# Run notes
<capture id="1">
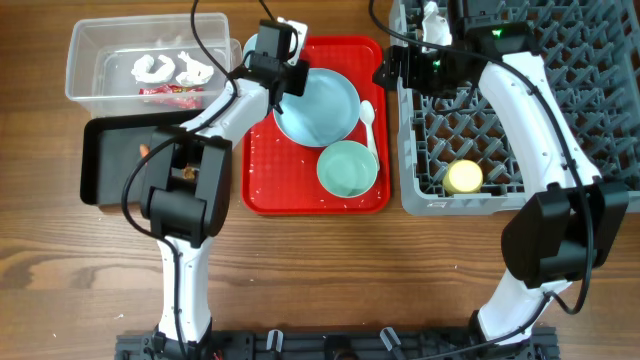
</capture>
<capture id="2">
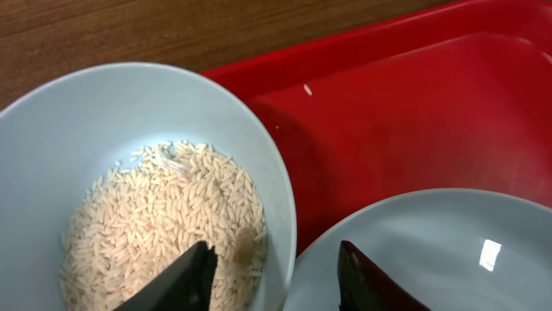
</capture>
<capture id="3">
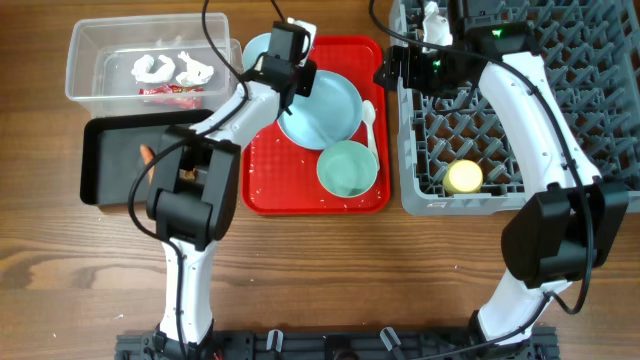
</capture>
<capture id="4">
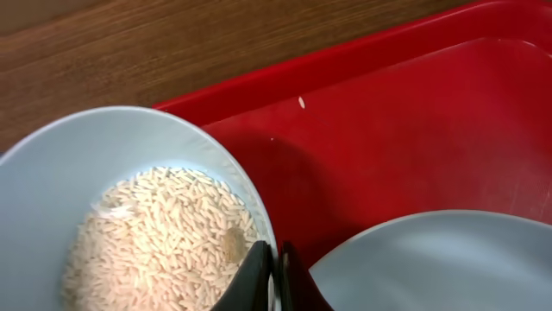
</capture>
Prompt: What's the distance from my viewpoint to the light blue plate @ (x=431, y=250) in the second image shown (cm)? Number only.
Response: 12.9

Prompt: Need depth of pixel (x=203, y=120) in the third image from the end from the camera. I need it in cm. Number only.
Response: 12.2

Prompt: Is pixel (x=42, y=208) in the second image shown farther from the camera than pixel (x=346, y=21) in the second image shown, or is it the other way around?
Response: pixel (x=346, y=21) in the second image shown

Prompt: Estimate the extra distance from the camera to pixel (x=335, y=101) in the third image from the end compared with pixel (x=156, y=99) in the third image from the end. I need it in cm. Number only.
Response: 3.7

